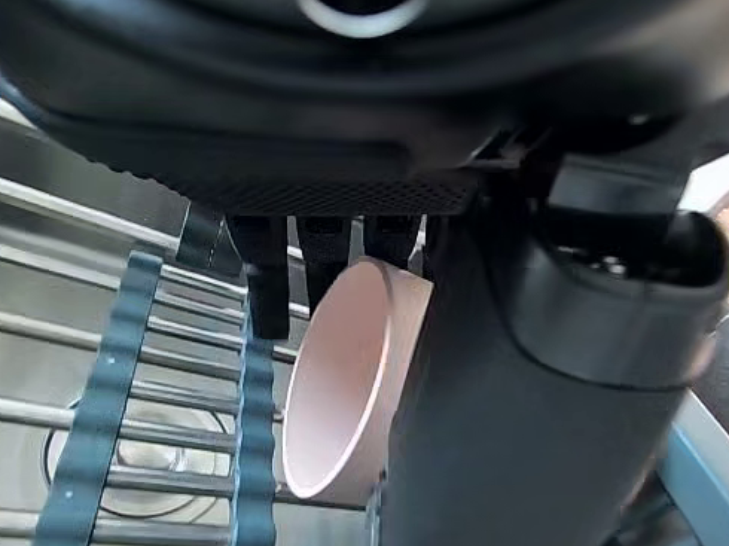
Need the closer of the spot at pixel 392,525 and the spot at pixel 482,183 to the camera.
Options: the spot at pixel 482,183 | the spot at pixel 392,525
the spot at pixel 482,183
What's the 3D distance the spot at pixel 482,183 to the spot at pixel 563,488?
Options: 3 cm | 5 cm
5 cm
Can you tell me which is farther away, the spot at pixel 357,463 or the spot at pixel 319,78?
Options: the spot at pixel 319,78 | the spot at pixel 357,463
the spot at pixel 357,463
Find the depth of the spot at pixel 384,543.
Options: 9 cm | 17 cm
9 cm
what depth is the spot at pixel 563,488 at
Options: 7 cm | 3 cm
7 cm
the camera and the spot at pixel 189,182 less than 5 cm apart?
Options: No | Yes
No
